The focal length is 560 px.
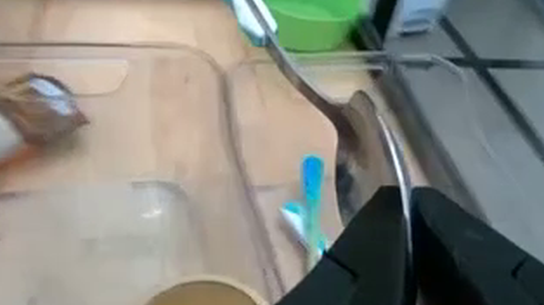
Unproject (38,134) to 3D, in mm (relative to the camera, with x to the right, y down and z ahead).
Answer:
(-154, -13, 398)

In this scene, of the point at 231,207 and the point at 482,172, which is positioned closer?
the point at 231,207

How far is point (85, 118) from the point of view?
0.441 meters

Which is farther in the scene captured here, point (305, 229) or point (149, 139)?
point (149, 139)

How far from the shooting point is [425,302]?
88 mm

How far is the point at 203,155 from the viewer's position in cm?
43.0

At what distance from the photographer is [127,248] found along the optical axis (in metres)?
0.366

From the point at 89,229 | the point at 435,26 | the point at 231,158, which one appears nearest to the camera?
the point at 89,229

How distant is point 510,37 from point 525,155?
832 millimetres

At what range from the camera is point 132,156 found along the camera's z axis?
0.420 meters

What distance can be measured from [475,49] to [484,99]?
367mm

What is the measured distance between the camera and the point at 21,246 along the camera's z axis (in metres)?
0.357

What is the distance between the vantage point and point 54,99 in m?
0.404

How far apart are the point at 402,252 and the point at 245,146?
371mm

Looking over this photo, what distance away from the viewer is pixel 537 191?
1.696m

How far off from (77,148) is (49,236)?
7.6 centimetres

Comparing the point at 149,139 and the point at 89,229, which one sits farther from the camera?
the point at 149,139

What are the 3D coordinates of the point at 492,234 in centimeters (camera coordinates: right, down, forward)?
(3.2, 1.2, 7.8)

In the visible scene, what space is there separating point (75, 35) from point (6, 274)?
242 mm

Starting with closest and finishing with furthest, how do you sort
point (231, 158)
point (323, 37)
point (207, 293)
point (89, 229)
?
point (207, 293)
point (89, 229)
point (231, 158)
point (323, 37)

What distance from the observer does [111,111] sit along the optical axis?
45.0 centimetres

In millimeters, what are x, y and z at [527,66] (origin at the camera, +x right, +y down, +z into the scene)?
(1089, -363, 2241)

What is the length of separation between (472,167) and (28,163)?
32.5cm
